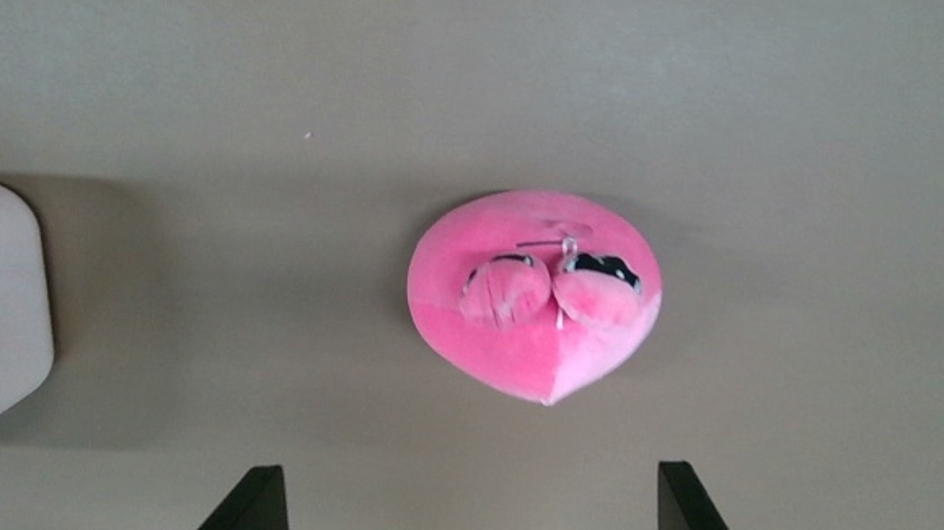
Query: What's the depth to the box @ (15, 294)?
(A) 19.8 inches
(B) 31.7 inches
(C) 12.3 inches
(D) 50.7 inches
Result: (A) 19.8 inches
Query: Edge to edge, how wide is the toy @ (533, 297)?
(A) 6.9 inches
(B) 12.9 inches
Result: (A) 6.9 inches
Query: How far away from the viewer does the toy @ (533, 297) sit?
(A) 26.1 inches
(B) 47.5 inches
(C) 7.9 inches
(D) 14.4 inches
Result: (D) 14.4 inches
